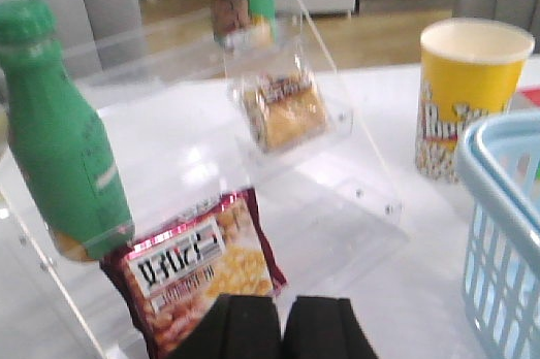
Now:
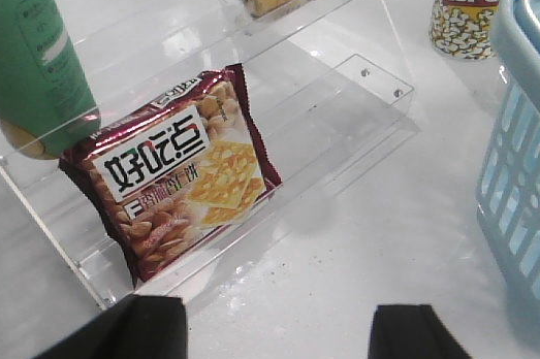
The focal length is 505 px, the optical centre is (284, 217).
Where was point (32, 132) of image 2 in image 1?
[79, 240]
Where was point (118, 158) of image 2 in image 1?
[149, 260]
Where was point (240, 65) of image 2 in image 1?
[252, 189]
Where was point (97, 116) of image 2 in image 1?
[132, 227]
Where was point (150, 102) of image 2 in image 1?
[177, 216]
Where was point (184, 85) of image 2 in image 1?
[206, 203]
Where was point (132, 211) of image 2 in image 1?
[157, 306]
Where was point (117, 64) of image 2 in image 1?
[145, 188]
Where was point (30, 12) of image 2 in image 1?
[92, 152]
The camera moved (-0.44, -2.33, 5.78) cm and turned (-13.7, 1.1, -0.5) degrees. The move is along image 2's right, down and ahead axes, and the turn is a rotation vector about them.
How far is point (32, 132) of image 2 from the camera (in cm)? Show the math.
Same point in image 1: (79, 240)
Lens distortion: small
Corrected for the turn = (79, 240) rotated by (13.7, -1.1, 0.5) degrees = (64, 116)
Disparity in x = 64 - 32 = 32 px
Pixels from centre = 64 - 284 = -220 px
Depth = (focal length * move right - pixels from centre * move ahead) / disparity = (505 * (-0.44) - (-220) * 5.78) / 32 = (-222.2 - (-1271.6)) / 32 = 1049.4 / 32 = 32.8 cm
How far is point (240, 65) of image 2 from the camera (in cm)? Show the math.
Same point in image 1: (252, 189)
Lens distortion: small
Corrected for the turn = (252, 189) rotated by (13.7, -1.1, 0.5) degrees = (241, 63)
Disparity in y = 63 - 65 = -2 px, too small to triangulate
Depth ~ 37.4 cm
